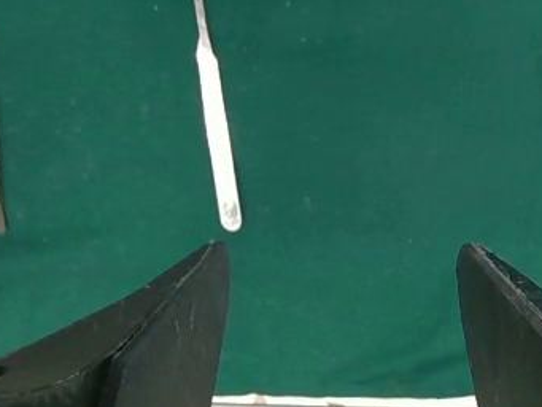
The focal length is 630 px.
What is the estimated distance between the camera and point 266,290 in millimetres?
356

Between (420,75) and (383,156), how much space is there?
0.147ft

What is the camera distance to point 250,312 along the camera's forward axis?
1.196ft

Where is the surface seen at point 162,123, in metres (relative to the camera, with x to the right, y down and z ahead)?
(-0.053, -0.040, 0.321)

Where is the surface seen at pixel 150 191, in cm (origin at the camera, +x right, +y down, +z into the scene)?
(-6.3, -0.7, 34.0)

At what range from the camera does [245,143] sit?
12.54 inches

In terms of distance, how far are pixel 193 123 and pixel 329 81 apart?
2.84 inches

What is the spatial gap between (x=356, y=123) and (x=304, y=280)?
9.6cm

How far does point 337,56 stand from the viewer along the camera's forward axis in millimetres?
291

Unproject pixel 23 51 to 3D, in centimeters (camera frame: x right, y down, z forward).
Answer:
(-12.0, -7.4, 31.6)

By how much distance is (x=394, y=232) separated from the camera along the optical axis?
32.7 cm

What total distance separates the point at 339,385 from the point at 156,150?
0.17m

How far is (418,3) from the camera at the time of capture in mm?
274

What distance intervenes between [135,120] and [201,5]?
68 millimetres

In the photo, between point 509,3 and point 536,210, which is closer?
point 509,3

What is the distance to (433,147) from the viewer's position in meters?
0.30

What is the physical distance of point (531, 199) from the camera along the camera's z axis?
1.002ft

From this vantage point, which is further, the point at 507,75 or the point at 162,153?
the point at 162,153

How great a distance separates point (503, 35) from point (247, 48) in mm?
119

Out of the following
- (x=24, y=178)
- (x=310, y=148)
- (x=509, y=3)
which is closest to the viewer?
(x=509, y=3)

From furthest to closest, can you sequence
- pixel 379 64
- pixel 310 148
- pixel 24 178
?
1. pixel 24 178
2. pixel 310 148
3. pixel 379 64

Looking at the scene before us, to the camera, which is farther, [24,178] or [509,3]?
[24,178]

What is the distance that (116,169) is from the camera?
337 millimetres
